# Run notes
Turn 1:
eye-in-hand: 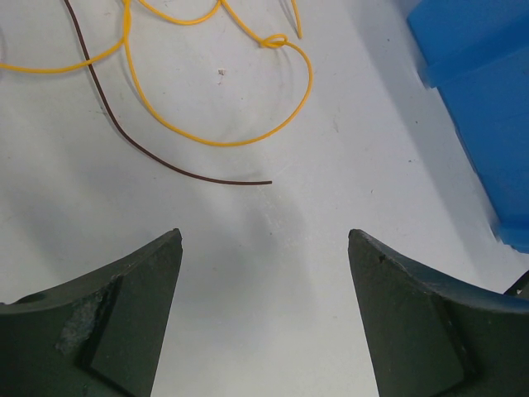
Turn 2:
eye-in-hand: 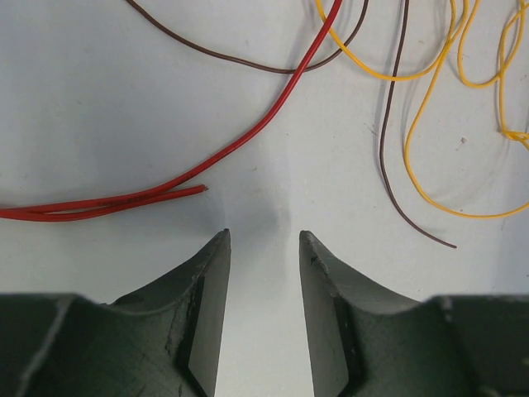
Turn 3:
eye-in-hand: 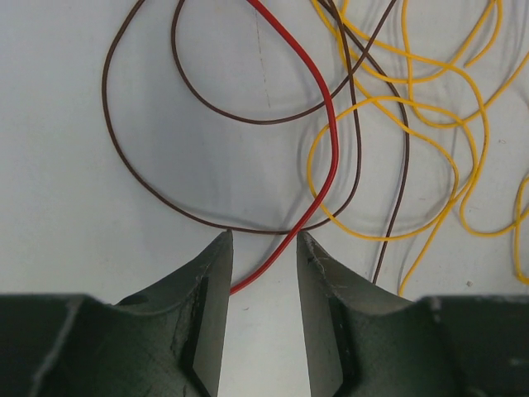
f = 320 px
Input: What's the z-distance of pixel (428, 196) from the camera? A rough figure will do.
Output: 18 cm
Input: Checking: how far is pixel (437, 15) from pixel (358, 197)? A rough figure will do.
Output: 10 cm
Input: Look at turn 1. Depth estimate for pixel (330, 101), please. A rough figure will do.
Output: 21 cm
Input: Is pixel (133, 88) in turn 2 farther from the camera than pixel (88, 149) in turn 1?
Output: nope
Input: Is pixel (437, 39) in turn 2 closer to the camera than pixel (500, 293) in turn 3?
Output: yep
